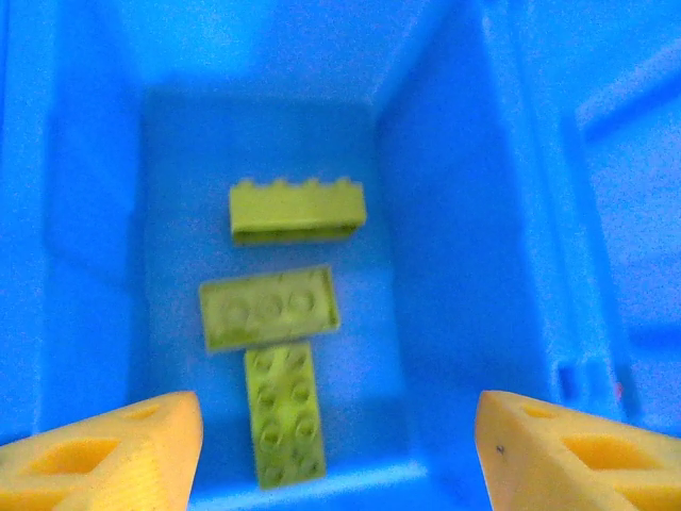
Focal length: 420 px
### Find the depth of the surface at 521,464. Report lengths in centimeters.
7.2 centimeters

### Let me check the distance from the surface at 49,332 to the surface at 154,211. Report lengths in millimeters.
123 millimeters

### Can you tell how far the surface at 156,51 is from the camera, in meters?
0.197 meters

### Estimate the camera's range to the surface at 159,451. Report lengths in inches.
2.8 inches

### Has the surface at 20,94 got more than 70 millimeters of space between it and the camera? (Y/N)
Y

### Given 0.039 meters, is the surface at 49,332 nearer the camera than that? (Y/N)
N

